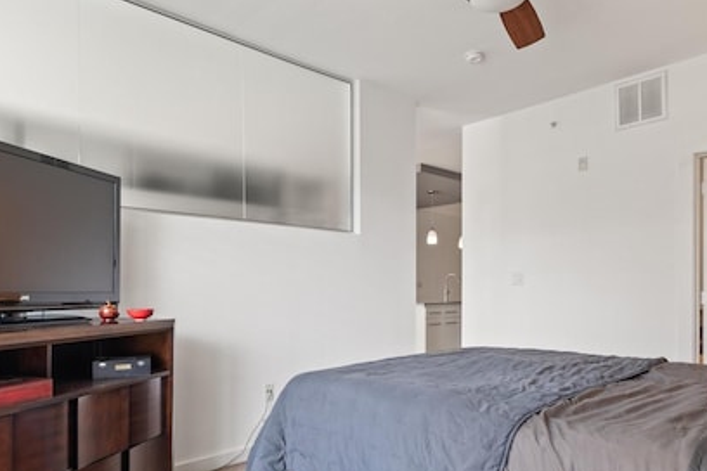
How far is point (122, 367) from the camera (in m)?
2.10
